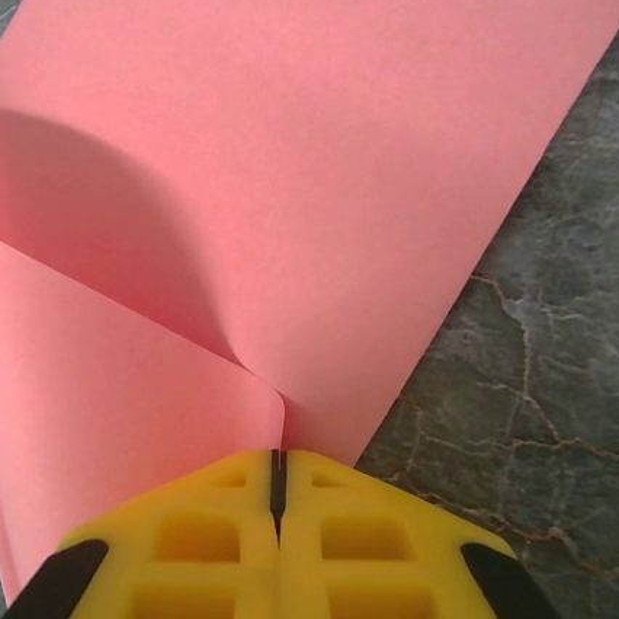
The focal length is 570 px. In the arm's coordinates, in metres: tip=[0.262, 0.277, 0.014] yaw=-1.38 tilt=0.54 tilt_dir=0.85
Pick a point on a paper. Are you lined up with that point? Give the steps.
Paper: at (231, 162)
Where the gripper would land: (287, 479)
Error right in the image ≈ -0.009 m
Error up in the image ≈ 0.053 m
Image right, in the arm's axes = (cos(yaw), sin(yaw)) = (cos(-1.38), sin(-1.38)) = (0.190, -0.982)
Image up, in the arm's axes = (-sin(yaw), cos(yaw)) = (0.982, 0.190)
Move = error right × image right + error up × image up = -0.009 × (0.190, -0.982) + 0.053 × (0.982, 0.190) = (0.050, 0.019) m
New position = tip + move = (0.262, 0.277) + (0.050, 0.019) = (0.312, 0.296) m
Length of the move = √(0.050² + 0.019²) = 0.053 m
Lined up (within 0.02 m)? 0.053 ≥ 0.02, so no
